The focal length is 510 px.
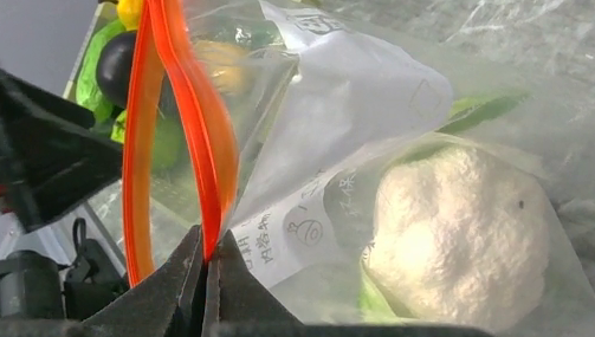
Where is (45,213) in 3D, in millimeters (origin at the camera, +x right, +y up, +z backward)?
(-142, -25, -273)

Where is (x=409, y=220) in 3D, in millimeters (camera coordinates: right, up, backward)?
(53, -25, -255)

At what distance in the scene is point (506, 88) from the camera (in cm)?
36.3

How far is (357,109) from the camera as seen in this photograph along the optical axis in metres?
0.166

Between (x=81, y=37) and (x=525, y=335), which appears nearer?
(x=525, y=335)

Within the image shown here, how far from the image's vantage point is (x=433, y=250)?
0.809 ft

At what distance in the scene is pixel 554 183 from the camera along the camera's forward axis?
336 millimetres

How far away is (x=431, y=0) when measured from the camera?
414 mm

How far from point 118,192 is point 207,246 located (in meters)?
0.512

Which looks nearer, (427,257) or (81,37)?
(427,257)

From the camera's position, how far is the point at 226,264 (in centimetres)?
10.9

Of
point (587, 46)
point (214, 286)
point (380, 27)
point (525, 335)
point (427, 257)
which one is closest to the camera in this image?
point (214, 286)

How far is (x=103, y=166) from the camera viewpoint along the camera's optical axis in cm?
29.8

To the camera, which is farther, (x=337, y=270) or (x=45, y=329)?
(x=337, y=270)

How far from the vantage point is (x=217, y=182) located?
0.378 ft

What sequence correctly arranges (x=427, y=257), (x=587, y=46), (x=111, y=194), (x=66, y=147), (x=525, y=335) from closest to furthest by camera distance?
(x=427, y=257), (x=66, y=147), (x=525, y=335), (x=587, y=46), (x=111, y=194)

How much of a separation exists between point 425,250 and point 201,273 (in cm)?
16.4

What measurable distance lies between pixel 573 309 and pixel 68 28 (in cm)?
62.9

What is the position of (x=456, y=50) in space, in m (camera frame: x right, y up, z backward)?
(0.112, 0.085, -0.385)

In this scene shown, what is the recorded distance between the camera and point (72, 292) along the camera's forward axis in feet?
1.603

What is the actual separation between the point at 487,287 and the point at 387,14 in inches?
10.37

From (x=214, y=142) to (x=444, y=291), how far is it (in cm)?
16.3

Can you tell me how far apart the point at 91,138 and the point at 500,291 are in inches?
8.93
